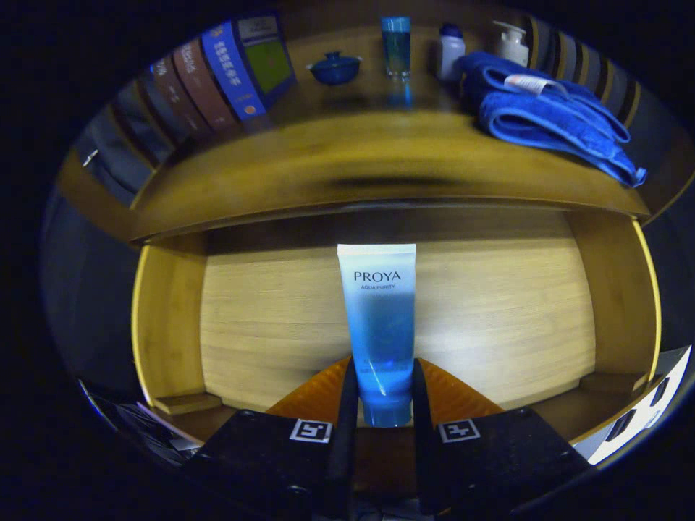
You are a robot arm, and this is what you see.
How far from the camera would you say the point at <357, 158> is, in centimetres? The point at <357, 158> sits about 15.6 centimetres away.
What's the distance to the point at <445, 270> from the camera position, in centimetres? I'd say 23.0 centimetres.
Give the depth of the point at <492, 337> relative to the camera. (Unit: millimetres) The depth is 193 millimetres.
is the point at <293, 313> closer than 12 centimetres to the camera No
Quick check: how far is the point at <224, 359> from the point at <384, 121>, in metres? Estimated: 0.339 metres.
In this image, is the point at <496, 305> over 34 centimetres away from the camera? No
